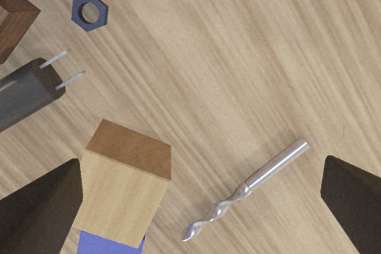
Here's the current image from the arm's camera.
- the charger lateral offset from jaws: Left 88 mm.
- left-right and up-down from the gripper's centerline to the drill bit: Right 33 mm, down 42 mm.
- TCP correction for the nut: Left 58 mm, up 57 mm.
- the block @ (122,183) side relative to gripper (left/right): Left.
